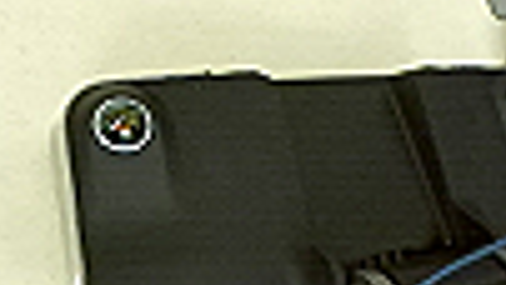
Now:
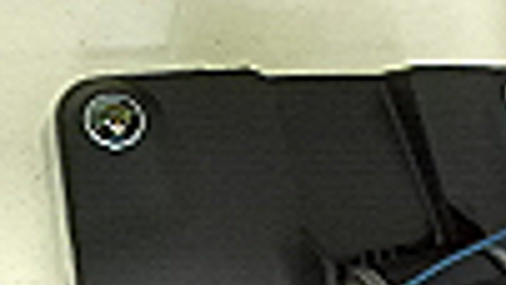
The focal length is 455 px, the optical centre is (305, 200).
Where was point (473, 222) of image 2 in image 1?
[481, 225]
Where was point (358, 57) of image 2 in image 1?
[363, 61]
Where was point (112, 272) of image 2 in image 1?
[121, 275]
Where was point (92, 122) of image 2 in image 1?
[102, 127]
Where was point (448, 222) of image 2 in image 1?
[455, 225]
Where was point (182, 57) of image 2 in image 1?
[190, 62]
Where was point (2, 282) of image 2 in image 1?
out of view
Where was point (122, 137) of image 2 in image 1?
[130, 142]
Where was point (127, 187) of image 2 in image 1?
[136, 191]
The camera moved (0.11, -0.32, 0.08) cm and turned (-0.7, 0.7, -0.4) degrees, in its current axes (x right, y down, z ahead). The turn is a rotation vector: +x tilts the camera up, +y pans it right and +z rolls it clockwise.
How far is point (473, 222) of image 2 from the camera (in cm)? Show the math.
In image 1: (481, 225)
Lens distortion: small
Without the rotation = (481, 225) rotated by (0.7, -0.7, 0.4) degrees = (474, 221)
Parallax in x = 474 - 473 = 1 px, too small to triangulate
Depth ≈ 55.0 cm
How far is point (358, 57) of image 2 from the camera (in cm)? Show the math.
In image 1: (363, 61)
Lens distortion: small
Without the rotation = (363, 61) rotated by (0.7, -0.7, 0.4) degrees = (359, 56)
Parallax in x = 359 - 358 = 1 px, too small to triangulate
Depth ≈ 89.9 cm
